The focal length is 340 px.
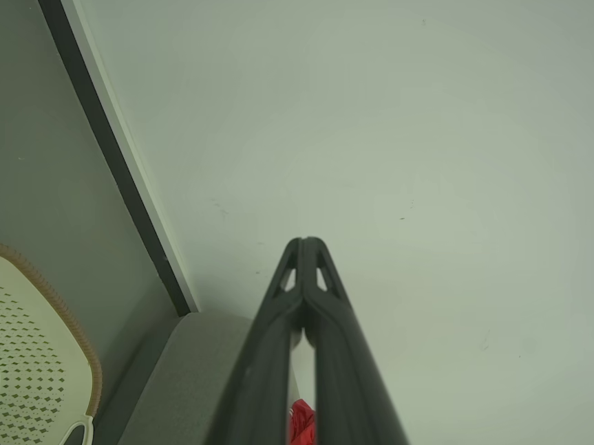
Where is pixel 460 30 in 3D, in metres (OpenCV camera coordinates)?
(0.175, -0.206, 0.354)

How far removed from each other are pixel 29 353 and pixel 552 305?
68.2 centimetres

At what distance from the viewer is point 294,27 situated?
15.26 inches

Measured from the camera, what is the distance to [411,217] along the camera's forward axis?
0.456 m

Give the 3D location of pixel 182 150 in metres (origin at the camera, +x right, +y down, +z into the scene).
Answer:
(-0.166, -0.105, 0.486)

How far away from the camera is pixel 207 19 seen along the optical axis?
1.322 feet

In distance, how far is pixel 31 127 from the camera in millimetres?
379

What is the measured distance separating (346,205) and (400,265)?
4.81 inches

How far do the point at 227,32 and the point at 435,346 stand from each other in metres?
0.573

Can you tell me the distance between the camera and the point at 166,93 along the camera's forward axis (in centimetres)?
45.4

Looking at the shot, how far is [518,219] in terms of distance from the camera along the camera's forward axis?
424 mm

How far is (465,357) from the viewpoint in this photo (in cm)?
55.3

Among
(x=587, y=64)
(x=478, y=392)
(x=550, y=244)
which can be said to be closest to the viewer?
(x=587, y=64)

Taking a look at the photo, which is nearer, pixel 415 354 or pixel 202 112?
pixel 202 112

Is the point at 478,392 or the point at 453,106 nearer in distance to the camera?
the point at 453,106

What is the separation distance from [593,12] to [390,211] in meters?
0.295

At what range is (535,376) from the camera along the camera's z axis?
55.4cm

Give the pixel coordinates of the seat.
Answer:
[184,386]
